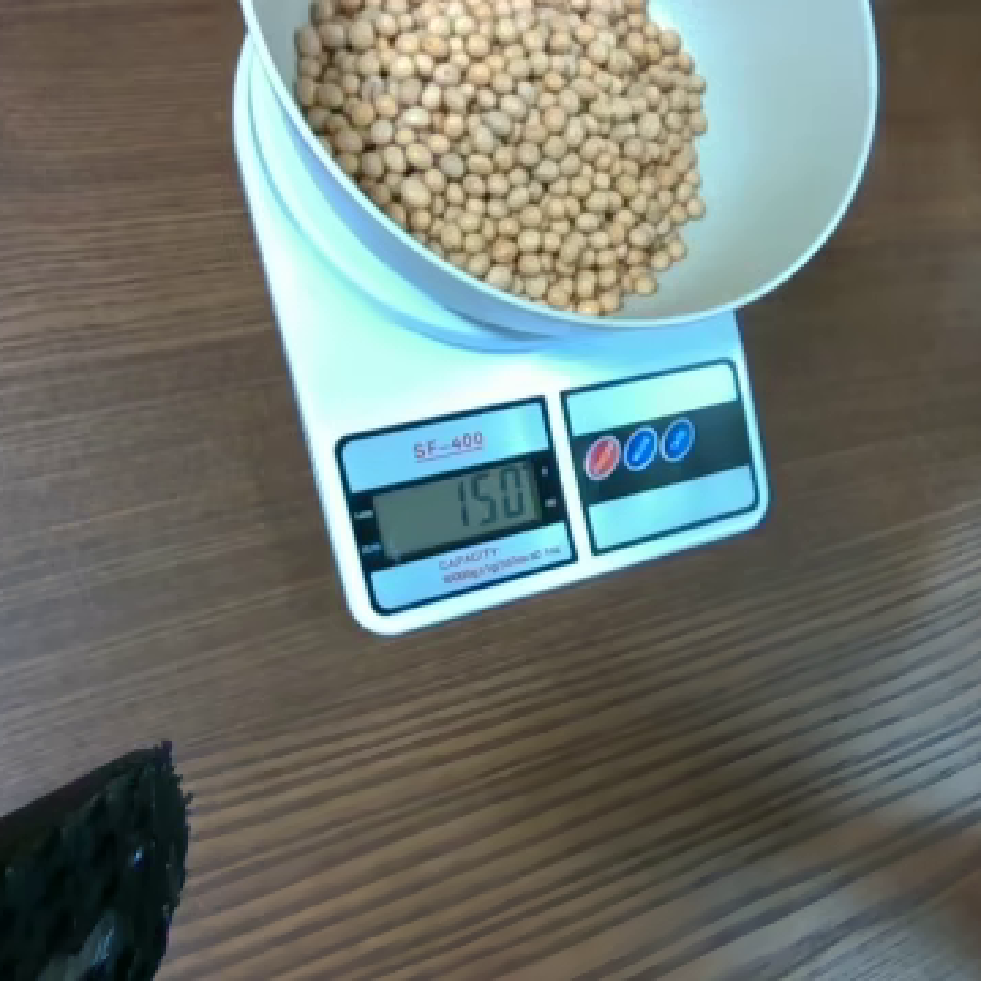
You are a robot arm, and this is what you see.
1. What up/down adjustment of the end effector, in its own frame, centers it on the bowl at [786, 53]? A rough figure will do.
7 centimeters up
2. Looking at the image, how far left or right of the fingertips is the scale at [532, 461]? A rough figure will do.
3 centimeters to the left
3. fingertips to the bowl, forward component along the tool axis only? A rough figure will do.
about 23 centimeters
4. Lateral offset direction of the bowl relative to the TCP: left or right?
right
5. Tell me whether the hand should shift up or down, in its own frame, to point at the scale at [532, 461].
down
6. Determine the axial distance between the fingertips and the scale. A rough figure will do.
about 19 centimeters
